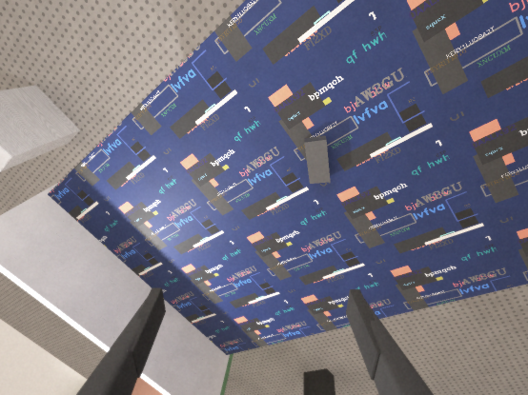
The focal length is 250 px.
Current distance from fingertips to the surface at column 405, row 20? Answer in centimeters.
35.8
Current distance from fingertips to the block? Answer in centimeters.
28.3
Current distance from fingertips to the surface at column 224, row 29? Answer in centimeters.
34.2
